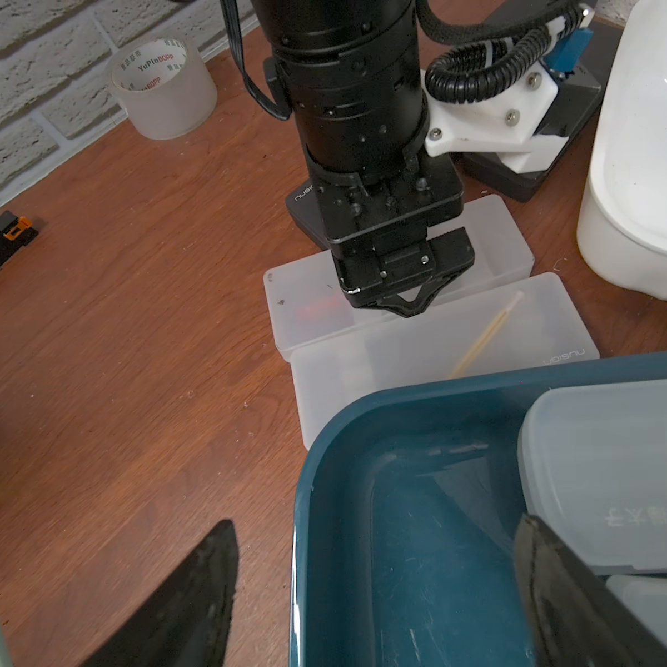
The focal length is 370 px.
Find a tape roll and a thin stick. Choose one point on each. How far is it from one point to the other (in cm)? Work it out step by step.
Tape roll: pixel (163, 86), depth ≈ 37.0 cm
Thin stick: pixel (504, 313), depth ≈ 26.2 cm
Offset across the image ≈ 36.9 cm
Depth offset = 37.0 - 26.2 = 10.8 cm
Distance = sqrt(offset across the image^2 + depth offset^2) = sqrt(36.9^2 + 10.8^2) = 38.4 cm
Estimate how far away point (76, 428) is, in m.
0.285
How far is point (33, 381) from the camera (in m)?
0.304
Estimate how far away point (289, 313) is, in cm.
27.3
